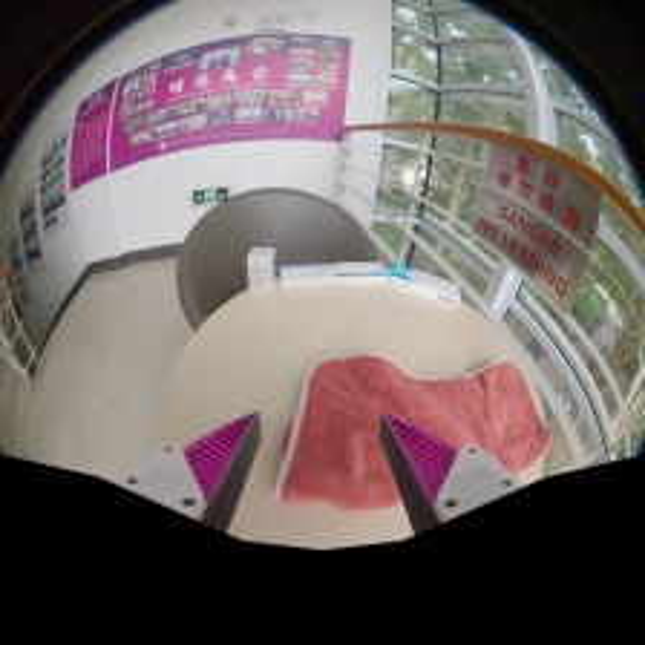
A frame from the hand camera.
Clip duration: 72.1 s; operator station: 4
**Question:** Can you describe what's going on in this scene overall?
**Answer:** A two-fingered gripper reaches over a pale round table in a bright space beside tall windows, with a crumpled cloth and a few small boxes on the tabletop. A grey rounded chair sits behind the table, and a colourful photo display covers part of the white wall. A railing on the right carries a warning sign, with trees visible outside.

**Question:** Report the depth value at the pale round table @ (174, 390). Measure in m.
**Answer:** about 0.283 m

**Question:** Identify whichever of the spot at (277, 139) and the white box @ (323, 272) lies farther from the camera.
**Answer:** the spot at (277, 139)

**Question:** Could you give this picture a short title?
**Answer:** Gripper Above a Cloth-Topped Table

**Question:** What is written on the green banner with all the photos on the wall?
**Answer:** The banner is purple, with large white Chinese characters.

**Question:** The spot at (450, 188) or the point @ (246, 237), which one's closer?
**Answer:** the point @ (246, 237)

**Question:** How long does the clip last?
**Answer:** The clip lasts 72.1 seconds.

